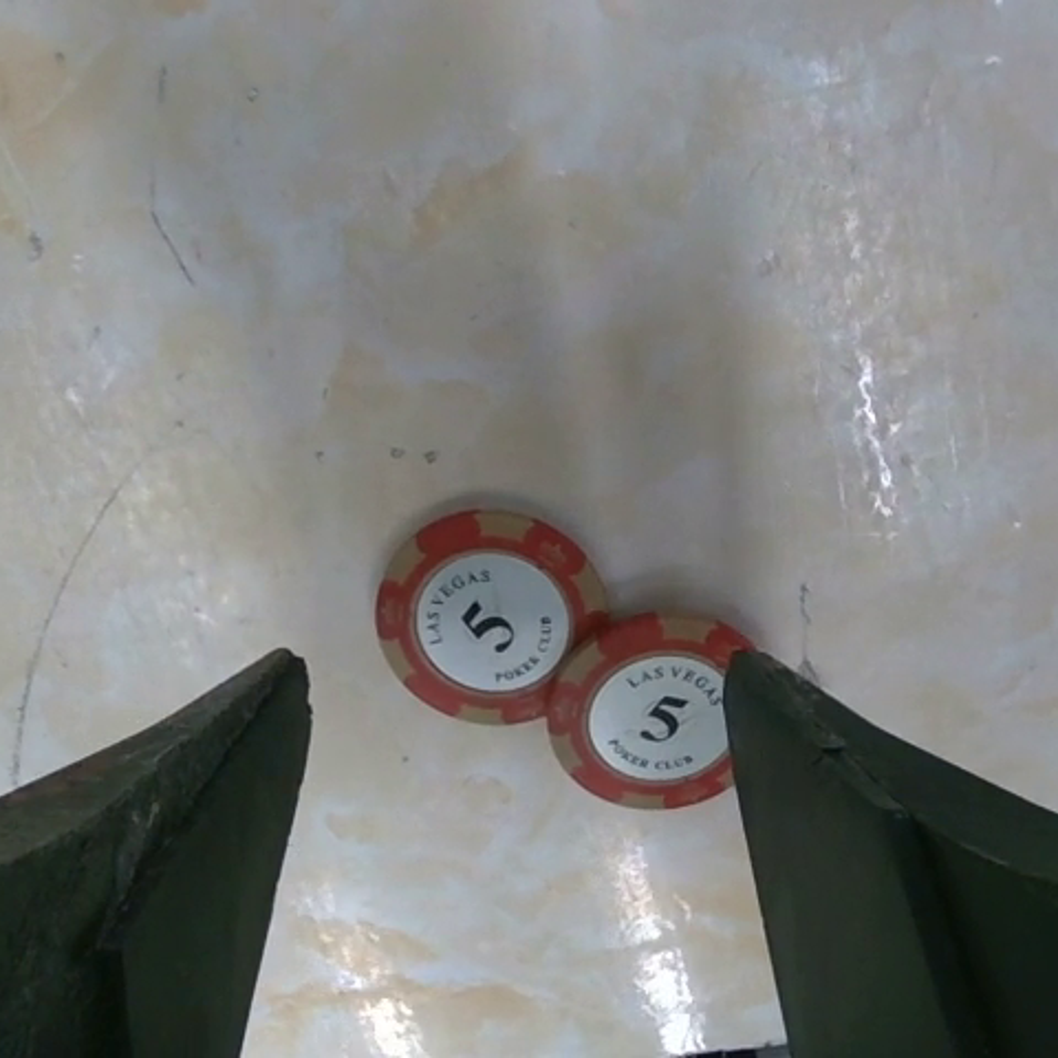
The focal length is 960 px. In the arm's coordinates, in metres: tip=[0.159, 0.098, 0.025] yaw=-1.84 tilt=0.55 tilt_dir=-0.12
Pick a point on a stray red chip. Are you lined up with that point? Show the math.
Stray red chip: at (490, 594)
Where the gripper would land: (531, 626)
Gap right in the picture ≈ -0.007 m
Gap up in the picture ≈ 0.006 m
Picture right, in the arm's axes = (cos(yaw), sin(yaw)) = (cos(-1.84), sin(-1.84)) = (-0.266, -0.964)
Picture up, in the arm's axes = (-sin(yaw), cos(yaw)) = (0.964, -0.266)
Move = gap right × picture right + gap up × picture up = -0.007 × (-0.266, -0.964) + 0.006 × (0.964, -0.266) = (0.008, 0.005) m
New position = tip + move = (0.159, 0.098) + (0.008, 0.005) = (0.167, 0.103) m
Length of the move = √(0.008² + 0.005²) = 0.009 m
Lined up (within 0.02 m)? 0.009 < 0.02, so yes
